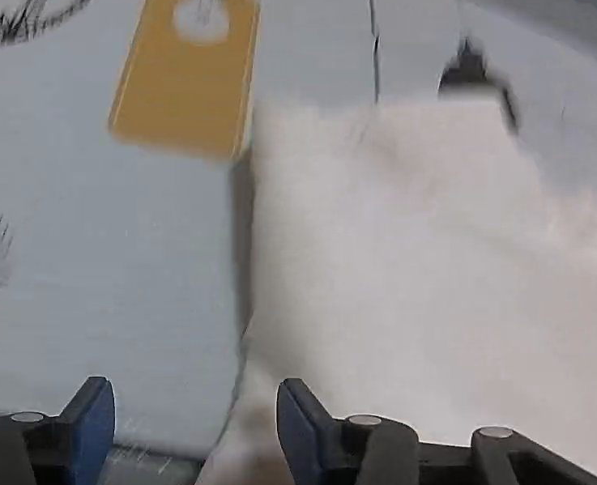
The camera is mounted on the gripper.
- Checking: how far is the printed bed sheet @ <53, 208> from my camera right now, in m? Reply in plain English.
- 0.23 metres from the camera.
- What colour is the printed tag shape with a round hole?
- Mustard yellow
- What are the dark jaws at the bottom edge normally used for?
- Gripping and picking up objects
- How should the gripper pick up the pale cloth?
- Pinch a fold or edge gently
